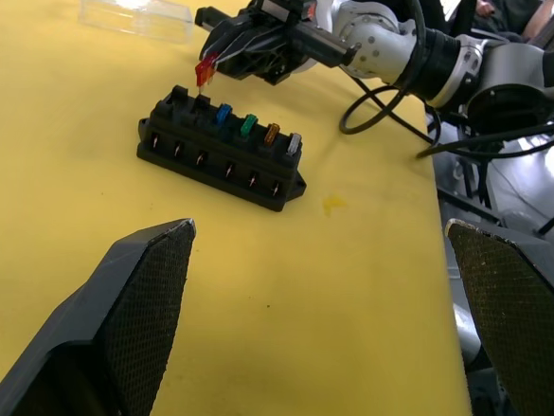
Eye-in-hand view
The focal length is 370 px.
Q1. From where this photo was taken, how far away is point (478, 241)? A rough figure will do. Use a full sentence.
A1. The depth of point (478, 241) is 9 centimetres.

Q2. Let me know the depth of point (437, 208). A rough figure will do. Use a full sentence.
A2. In this image, the depth of point (437, 208) is roughly 30 centimetres.

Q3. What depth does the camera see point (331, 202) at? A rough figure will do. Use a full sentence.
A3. From where the picture was taken, point (331, 202) is about 26 centimetres away.

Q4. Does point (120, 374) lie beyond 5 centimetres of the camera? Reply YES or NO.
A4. YES

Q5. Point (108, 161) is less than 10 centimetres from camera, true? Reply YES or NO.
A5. NO

